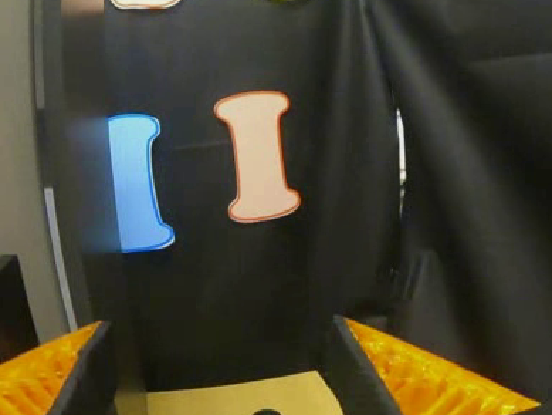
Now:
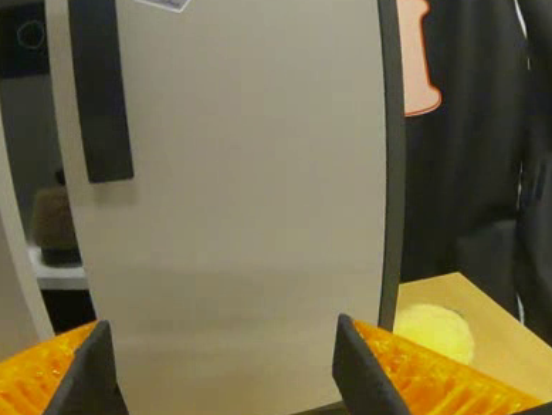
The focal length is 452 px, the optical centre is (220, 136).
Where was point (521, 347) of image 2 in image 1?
out of view
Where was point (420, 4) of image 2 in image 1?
[278, 101]
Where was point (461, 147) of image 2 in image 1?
[326, 251]
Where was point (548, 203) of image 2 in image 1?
[421, 307]
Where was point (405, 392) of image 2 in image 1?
on the gripper
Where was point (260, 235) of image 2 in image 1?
out of view
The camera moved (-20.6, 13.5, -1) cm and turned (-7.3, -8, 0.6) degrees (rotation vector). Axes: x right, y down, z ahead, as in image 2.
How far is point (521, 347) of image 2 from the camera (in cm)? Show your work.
In image 1: out of view, so can't triangulate
Depth ~ 54.8 cm
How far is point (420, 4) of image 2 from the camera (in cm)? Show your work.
In image 1: (278, 101)
Lens distortion: too large to triangulate
Depth ~ 94.7 cm
